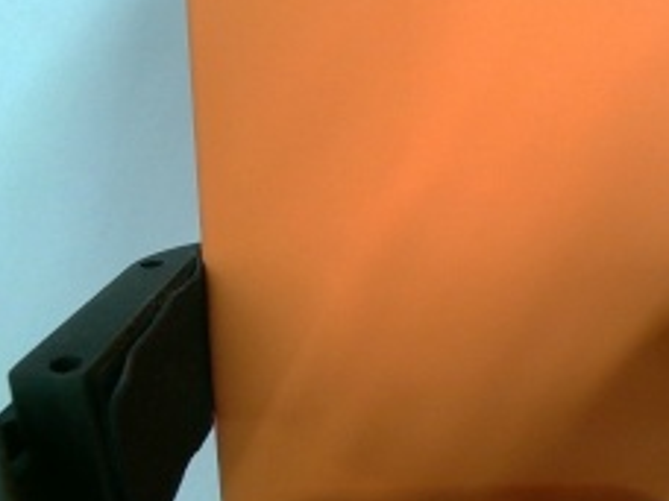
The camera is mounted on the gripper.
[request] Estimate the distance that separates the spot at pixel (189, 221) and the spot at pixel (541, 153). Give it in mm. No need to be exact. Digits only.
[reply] 101
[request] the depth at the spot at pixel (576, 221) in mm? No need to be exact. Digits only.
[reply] 76
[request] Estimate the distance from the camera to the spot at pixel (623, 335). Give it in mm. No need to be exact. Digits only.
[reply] 78
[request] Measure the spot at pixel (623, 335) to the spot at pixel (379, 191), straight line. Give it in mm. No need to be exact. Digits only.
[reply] 37
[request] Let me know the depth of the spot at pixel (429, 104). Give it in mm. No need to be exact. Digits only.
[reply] 77
